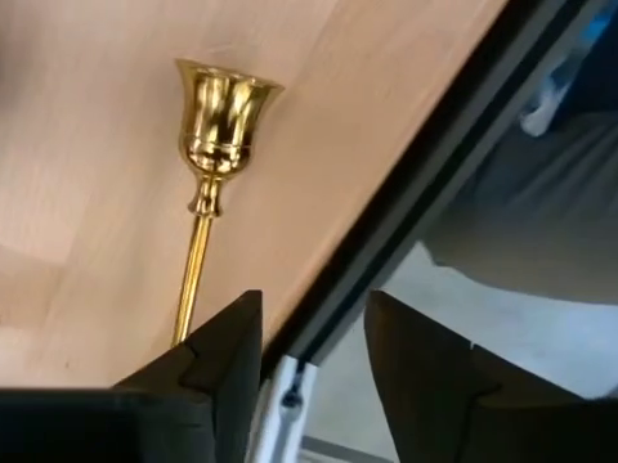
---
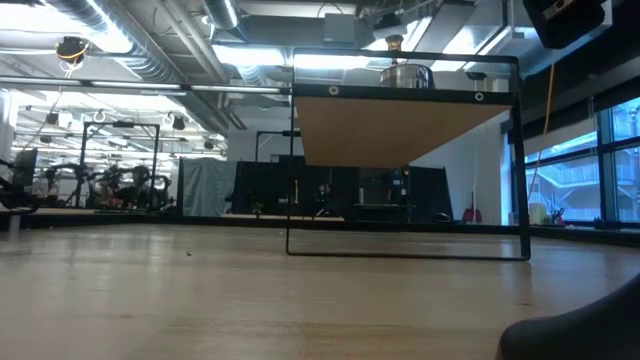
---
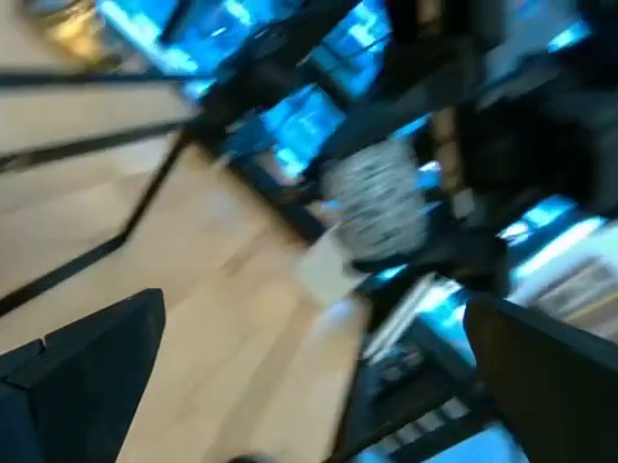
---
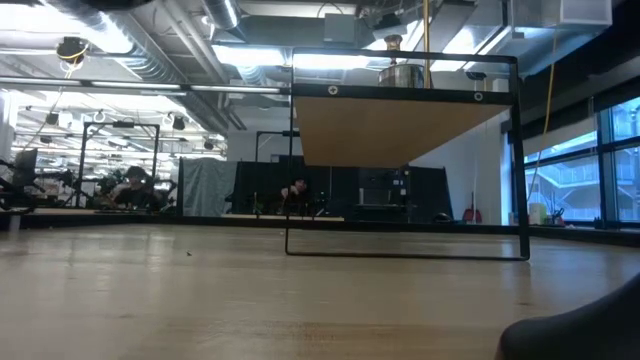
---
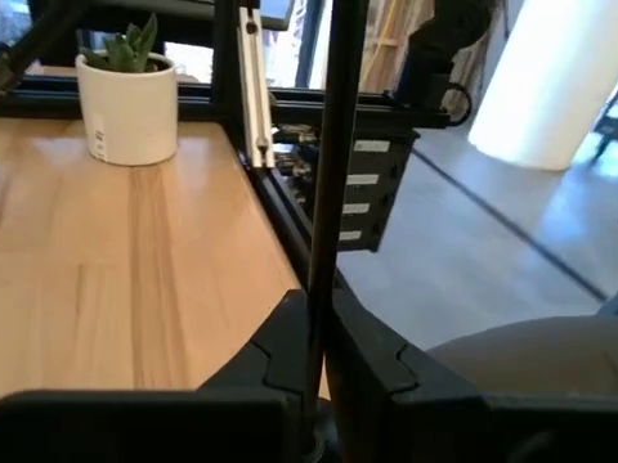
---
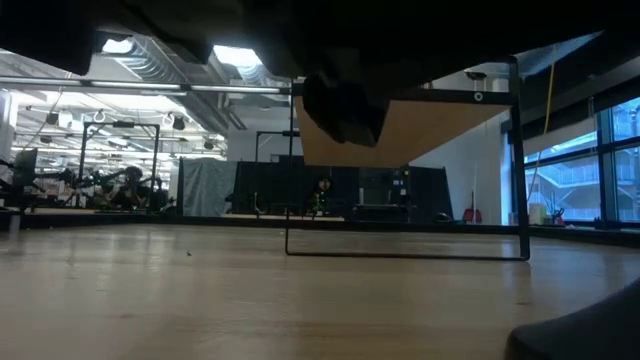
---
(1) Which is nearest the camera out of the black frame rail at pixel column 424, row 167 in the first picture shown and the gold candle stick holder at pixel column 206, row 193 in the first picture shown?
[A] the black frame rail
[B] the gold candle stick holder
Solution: [B] the gold candle stick holder
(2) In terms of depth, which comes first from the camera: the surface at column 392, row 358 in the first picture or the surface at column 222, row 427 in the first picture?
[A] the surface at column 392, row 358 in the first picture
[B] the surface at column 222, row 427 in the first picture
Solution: [B] the surface at column 222, row 427 in the first picture
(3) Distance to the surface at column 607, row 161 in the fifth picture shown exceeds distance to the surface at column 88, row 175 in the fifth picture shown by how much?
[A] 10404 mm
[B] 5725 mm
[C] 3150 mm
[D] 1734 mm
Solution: [C] 3150 mm
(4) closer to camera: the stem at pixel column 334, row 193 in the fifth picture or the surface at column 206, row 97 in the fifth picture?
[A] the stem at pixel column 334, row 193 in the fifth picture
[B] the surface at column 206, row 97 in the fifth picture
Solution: [A] the stem at pixel column 334, row 193 in the fifth picture
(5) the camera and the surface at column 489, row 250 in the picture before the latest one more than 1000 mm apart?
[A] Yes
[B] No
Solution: [A] Yes
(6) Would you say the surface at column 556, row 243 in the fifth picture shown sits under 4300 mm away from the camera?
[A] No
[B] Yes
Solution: [B] Yes
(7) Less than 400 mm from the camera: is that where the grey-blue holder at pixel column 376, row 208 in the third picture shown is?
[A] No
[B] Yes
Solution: [B] Yes
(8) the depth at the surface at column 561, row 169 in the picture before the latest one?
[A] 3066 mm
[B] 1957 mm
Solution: [A] 3066 mm
